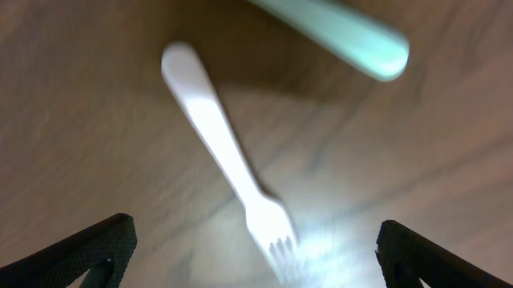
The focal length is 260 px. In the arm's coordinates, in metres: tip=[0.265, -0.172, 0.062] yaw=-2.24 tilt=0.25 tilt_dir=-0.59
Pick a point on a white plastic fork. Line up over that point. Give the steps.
White plastic fork: pixel (268, 222)
Spot straight below the gripper: (257, 176)
Error right in the image ≈ 0.008 m
Error up in the image ≈ -0.033 m
Image right, in the arm's axes = (cos(yaw), sin(yaw)) = (cos(-2.24), sin(-2.24)) = (-0.620, -0.784)
Image up, in the arm's axes = (-sin(yaw), cos(yaw)) = (0.784, -0.620)
Move = error right × image right + error up × image up = 0.008 × (-0.620, -0.784) + (-0.033) × (0.784, -0.620) = (-0.031, 0.014) m
Goal = tip + move = (0.265, -0.172) + (-0.031, 0.014) = (0.234, -0.158) m
Length of the move = √((-0.031)² + 0.014²) = 0.034 m
Lined up to begin with (within 0.02 m)? 0.034 ≥ 0.02, so no
